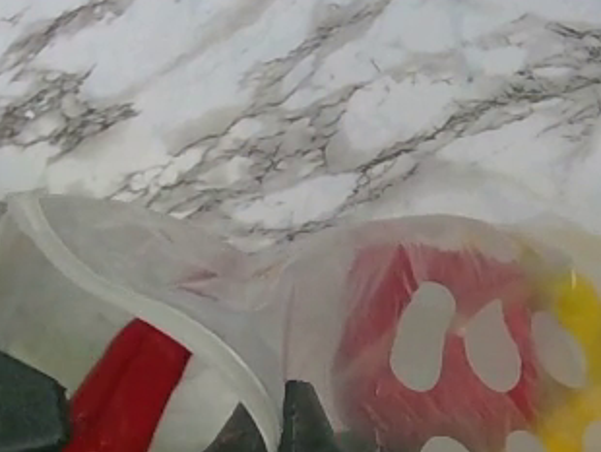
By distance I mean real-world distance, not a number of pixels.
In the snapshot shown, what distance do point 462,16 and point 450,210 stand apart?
4.51 inches

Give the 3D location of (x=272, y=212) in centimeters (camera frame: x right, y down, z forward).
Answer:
(-1.6, -0.7, 44.0)

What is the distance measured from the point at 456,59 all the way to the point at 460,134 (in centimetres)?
4.6

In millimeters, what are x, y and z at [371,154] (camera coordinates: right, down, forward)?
(40, -39, 428)

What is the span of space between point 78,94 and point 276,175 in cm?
17.0

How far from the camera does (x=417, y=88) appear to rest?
0.431 metres

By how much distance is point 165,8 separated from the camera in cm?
52.4

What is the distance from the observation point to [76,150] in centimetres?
51.4

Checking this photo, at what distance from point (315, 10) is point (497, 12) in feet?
0.364

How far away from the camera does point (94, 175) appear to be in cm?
50.1

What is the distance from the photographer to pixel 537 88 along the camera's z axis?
0.404 meters

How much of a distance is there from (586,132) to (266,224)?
178 mm

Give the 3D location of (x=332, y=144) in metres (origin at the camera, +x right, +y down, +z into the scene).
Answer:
(0.019, -0.045, 0.440)

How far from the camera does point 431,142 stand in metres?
0.416

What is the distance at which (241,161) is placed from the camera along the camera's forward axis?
46.0 centimetres

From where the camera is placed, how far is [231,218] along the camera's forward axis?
1.475 feet

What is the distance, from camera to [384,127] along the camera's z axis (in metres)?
0.431
